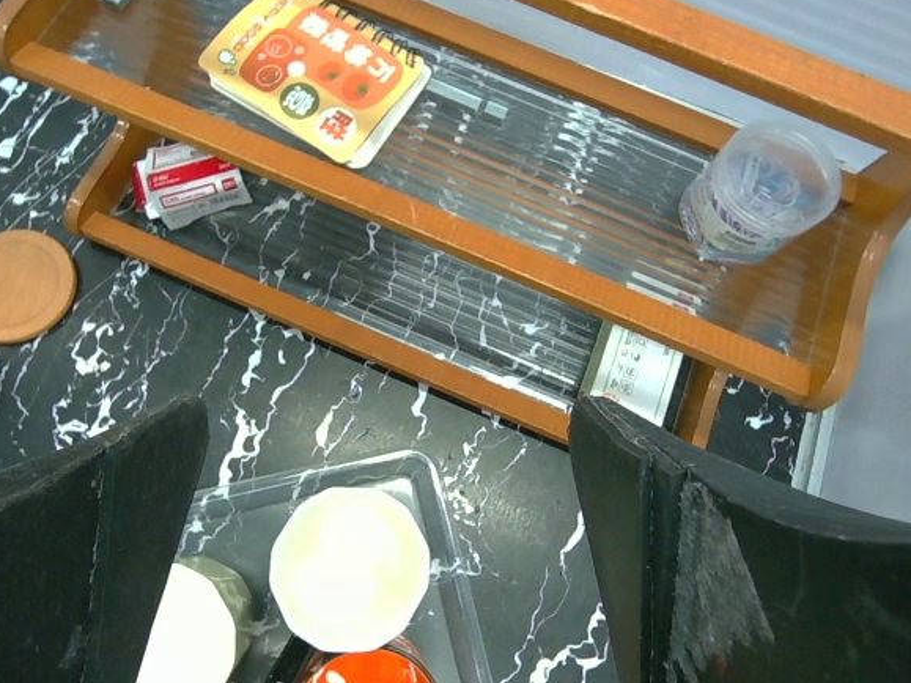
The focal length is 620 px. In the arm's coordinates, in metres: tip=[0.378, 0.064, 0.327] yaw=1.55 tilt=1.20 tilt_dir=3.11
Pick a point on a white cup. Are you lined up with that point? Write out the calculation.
White cup: at (351, 554)
Going straight down, the gripper lands at: (377, 496)
Offset right in the picture: about -0.014 m
Offset up in the picture: about -0.037 m
Picture right, in the arm's axes = (cos(yaw), sin(yaw)) = (cos(1.55), sin(1.55)) = (0.021, 1.000)
Picture up, in the arm's axes = (-sin(yaw), cos(yaw)) = (-1.000, 0.021)
Move = offset right * picture right + offset up * picture up = -0.014 * (0.021, 1.000) + (-0.037) * (-1.000, 0.021) = (0.037, -0.015) m
Target = tip + move = (0.378, 0.064) + (0.037, -0.015) = (0.415, 0.049) m
Distance to move = sqrt(0.037^2 + (-0.015)^2) = 0.040 m
Lined up (within 0.02 m)? 0.040 >= 0.02, so no
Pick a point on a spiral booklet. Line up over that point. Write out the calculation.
Spiral booklet: at (302, 62)
Going straight down, the gripper lands at: (377, 496)
Offset right in the picture: about -0.047 m
Offset up in the picture: about 0.223 m
Picture right, in the arm's axes = (cos(yaw), sin(yaw)) = (cos(1.55), sin(1.55)) = (0.021, 1.000)
Picture up, in the arm's axes = (-sin(yaw), cos(yaw)) = (-1.000, 0.021)
Move = offset right * picture right + offset up * picture up = -0.047 * (0.021, 1.000) + 0.223 * (-1.000, 0.021) = (-0.224, -0.042) m
Target = tip + move = (0.378, 0.064) + (-0.224, -0.042) = (0.154, 0.022) m
Distance to move = sqrt((-0.224)^2 + (-0.042)^2) = 0.228 m
Already lined up (within 0.02 m)? 0.228 >= 0.02, so no
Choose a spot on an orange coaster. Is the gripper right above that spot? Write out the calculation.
Orange coaster: at (13, 287)
Going straight down, the gripper lands at: (377, 496)
Offset right in the picture: about -0.275 m
Offset up in the picture: about 0.150 m
Picture right, in the arm's axes = (cos(yaw), sin(yaw)) = (cos(1.55), sin(1.55)) = (0.021, 1.000)
Picture up, in the arm's axes = (-sin(yaw), cos(yaw)) = (-1.000, 0.021)
Move = offset right * picture right + offset up * picture up = -0.275 * (0.021, 1.000) + 0.150 * (-1.000, 0.021) = (-0.156, -0.272) m
Target = tip + move = (0.378, 0.064) + (-0.156, -0.272) = (0.222, -0.208) m
Distance to move = sqrt((-0.156)^2 + (-0.272)^2) = 0.314 m
Lined up (within 0.02 m)? 0.314 >= 0.02, so no
